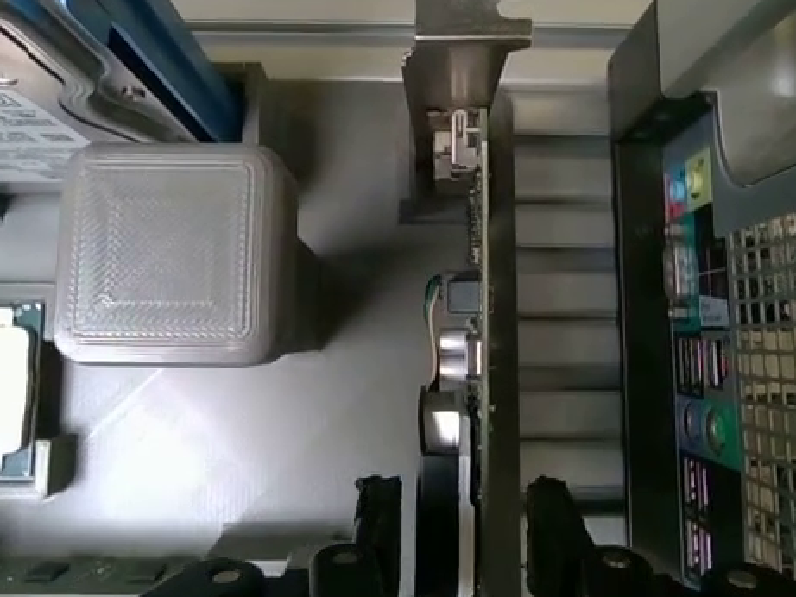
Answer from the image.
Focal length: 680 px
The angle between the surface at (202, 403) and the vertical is 90 degrees.
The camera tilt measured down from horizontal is 85 degrees.
